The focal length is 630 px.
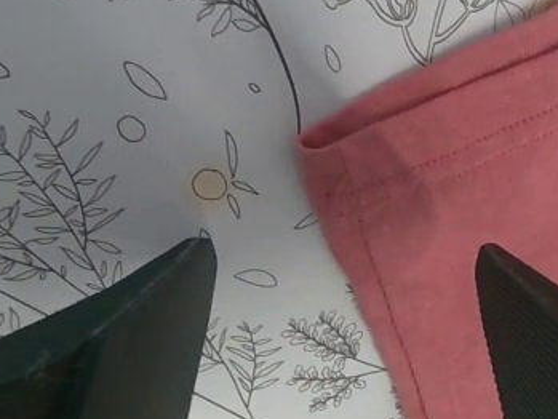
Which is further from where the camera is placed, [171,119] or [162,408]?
[171,119]

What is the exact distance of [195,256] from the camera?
13.6 cm

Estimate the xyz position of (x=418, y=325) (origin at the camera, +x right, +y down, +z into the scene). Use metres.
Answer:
(0.041, 0.034, 0.183)

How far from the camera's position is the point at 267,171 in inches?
6.07

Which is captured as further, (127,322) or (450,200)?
(450,200)

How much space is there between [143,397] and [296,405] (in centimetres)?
9.0

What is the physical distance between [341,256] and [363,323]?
2.5 cm

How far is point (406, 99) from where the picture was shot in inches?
6.02

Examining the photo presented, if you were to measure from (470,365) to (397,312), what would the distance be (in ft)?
0.123

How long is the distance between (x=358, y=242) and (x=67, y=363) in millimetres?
98

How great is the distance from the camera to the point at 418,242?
0.170 meters

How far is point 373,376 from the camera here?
189mm

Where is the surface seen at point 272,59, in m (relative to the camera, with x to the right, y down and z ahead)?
(-0.001, -0.034, 0.143)

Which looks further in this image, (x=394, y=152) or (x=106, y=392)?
(x=394, y=152)

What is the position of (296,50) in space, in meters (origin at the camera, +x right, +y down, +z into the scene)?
(0.004, -0.037, 0.144)

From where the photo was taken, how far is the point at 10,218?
5.73 inches

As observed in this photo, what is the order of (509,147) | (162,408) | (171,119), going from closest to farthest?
(162,408) < (171,119) < (509,147)

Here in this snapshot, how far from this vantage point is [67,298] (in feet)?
0.513

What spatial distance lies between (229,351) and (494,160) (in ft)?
0.290

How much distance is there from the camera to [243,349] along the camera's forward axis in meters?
0.174

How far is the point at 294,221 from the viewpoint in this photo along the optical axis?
0.161 metres

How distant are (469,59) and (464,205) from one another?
0.040 metres

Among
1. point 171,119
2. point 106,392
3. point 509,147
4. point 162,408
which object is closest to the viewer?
point 106,392
